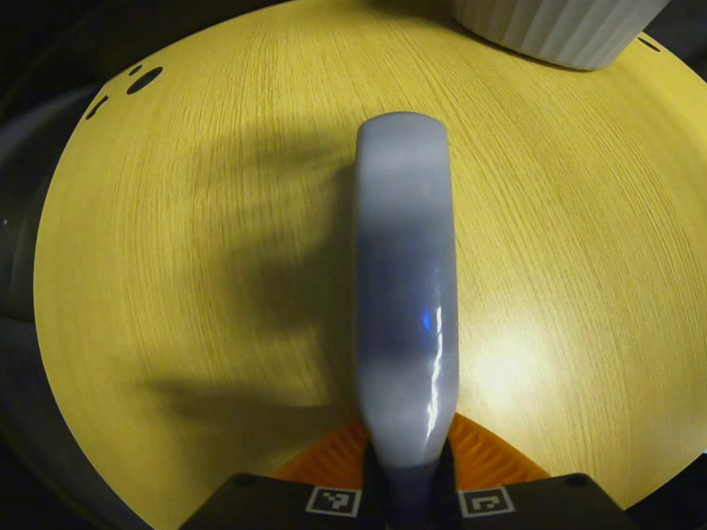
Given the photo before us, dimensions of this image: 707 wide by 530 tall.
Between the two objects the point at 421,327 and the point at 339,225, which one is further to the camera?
the point at 339,225

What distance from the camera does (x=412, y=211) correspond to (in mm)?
114

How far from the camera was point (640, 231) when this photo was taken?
14.2 cm

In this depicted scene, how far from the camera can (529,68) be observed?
177mm

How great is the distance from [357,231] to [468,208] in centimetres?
7.8

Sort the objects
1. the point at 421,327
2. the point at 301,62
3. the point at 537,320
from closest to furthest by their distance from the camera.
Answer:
the point at 421,327
the point at 537,320
the point at 301,62

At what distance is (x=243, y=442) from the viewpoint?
0.487 ft

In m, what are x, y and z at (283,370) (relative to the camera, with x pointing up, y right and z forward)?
(-0.064, -0.040, 0.154)

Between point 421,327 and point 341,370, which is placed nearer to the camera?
point 421,327

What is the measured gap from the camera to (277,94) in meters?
0.193

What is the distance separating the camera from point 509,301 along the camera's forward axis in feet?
0.485

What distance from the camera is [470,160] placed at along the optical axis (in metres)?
0.166

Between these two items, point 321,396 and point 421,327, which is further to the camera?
point 321,396

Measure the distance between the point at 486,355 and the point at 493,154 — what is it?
5.40 inches

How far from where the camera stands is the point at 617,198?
14.9 centimetres

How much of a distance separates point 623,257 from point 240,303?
0.789ft

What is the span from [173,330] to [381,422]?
0.144 metres

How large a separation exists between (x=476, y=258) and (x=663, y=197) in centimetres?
18.5

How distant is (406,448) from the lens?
9.2cm

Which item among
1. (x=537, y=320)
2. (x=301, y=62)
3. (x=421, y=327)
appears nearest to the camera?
(x=421, y=327)

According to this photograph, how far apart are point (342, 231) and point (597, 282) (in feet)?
0.517

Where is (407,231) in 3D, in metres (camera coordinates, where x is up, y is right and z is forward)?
(0.014, 0.020, 0.112)

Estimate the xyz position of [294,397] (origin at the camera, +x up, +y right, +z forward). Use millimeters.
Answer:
(-80, -35, 151)
